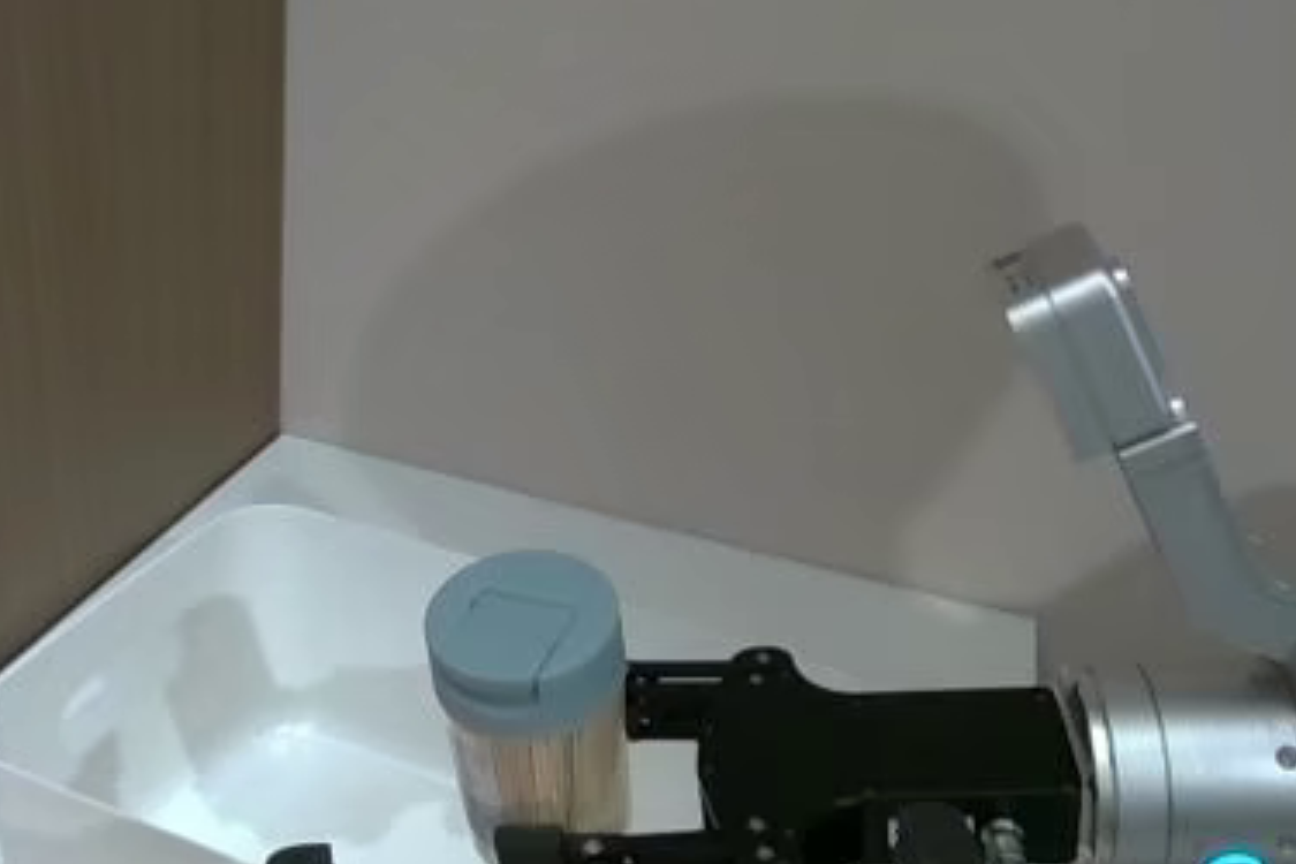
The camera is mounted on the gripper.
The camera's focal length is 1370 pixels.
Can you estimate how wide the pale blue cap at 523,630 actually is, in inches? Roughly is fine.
For the pale blue cap at 523,630, the width is 2 inches.
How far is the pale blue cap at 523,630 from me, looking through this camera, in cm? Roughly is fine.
Along the camera's viewing axis, the pale blue cap at 523,630 is 36 centimeters out.
